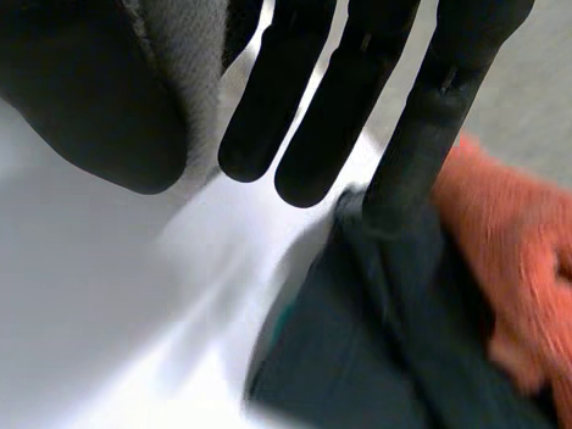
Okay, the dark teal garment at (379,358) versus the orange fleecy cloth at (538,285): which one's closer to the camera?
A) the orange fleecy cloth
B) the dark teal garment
A
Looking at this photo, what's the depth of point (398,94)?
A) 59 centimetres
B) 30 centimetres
A
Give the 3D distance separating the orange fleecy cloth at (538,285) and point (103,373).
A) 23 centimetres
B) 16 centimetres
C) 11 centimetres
B
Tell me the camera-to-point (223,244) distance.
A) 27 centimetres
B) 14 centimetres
A
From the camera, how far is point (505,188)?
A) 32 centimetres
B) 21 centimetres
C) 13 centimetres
B
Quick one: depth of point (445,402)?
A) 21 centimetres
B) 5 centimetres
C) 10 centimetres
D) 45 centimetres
A
